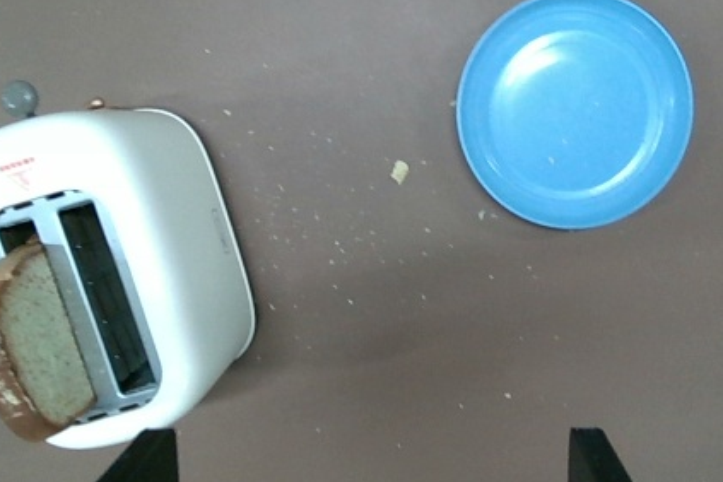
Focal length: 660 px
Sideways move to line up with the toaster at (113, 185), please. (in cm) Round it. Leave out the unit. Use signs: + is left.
18
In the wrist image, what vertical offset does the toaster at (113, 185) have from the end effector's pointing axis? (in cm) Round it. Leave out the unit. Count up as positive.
4
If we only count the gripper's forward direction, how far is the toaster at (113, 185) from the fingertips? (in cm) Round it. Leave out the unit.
26
